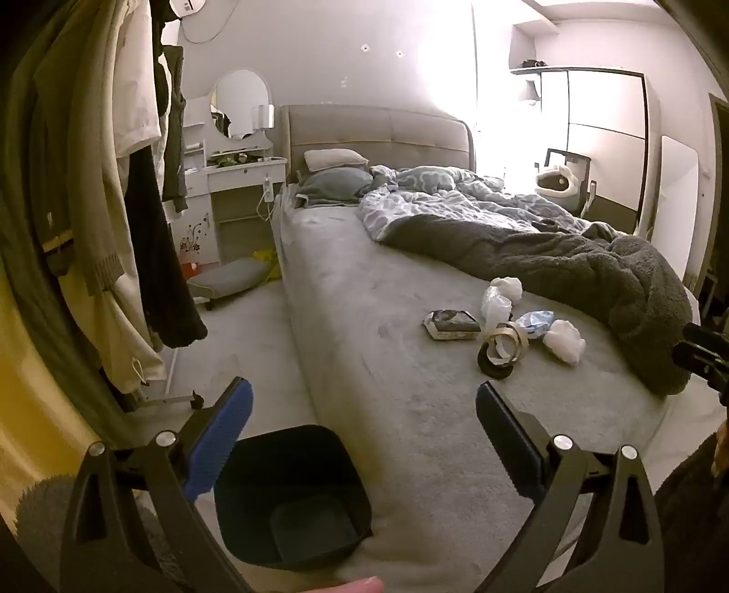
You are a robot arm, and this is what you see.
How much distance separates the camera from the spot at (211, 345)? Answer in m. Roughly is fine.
1.02

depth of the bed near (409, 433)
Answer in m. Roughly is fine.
0.26

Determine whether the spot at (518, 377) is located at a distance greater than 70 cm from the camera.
Nope

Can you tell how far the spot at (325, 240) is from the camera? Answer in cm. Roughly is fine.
78

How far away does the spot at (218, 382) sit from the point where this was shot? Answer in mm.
844

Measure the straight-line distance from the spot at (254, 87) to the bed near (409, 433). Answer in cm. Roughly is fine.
207

